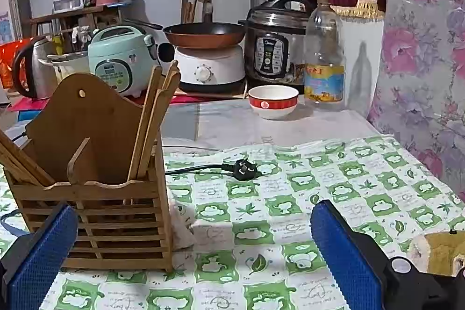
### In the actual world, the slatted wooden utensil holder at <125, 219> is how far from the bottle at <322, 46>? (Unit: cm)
Around 63.0 cm.

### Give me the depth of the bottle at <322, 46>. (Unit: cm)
Around 65.6 cm.

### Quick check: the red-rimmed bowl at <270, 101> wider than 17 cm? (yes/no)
No.

